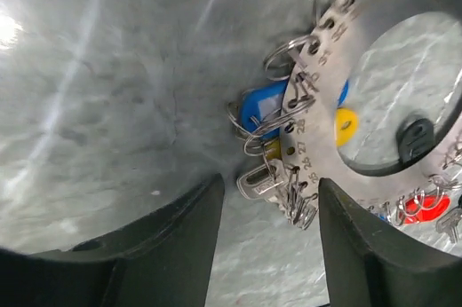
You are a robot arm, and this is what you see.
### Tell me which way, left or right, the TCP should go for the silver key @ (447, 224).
Right for the silver key @ (447, 224).

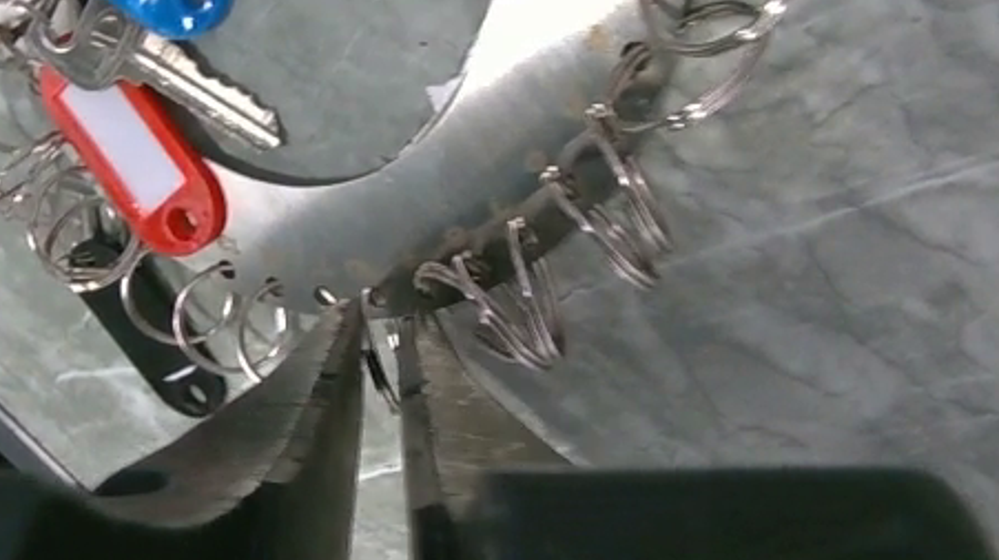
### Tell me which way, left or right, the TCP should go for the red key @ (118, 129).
Left for the red key @ (118, 129).

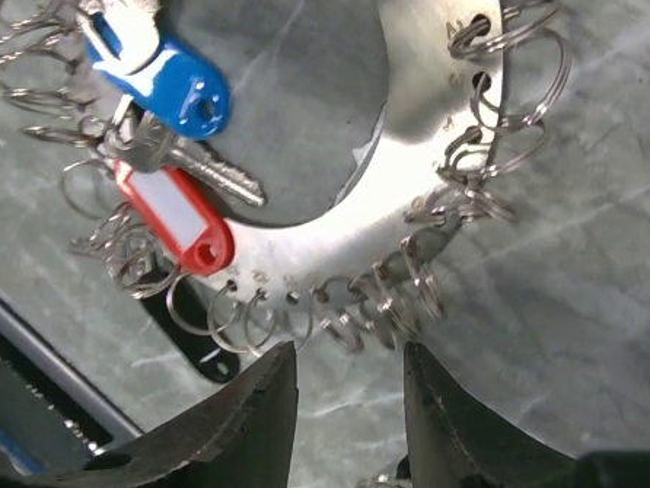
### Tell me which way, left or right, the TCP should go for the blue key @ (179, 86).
Left for the blue key @ (179, 86).

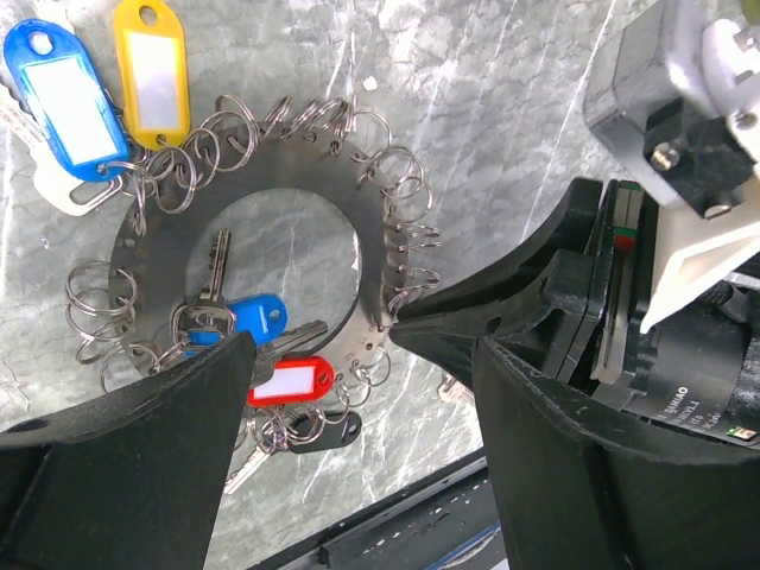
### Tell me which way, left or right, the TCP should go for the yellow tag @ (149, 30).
Left for the yellow tag @ (149, 30).

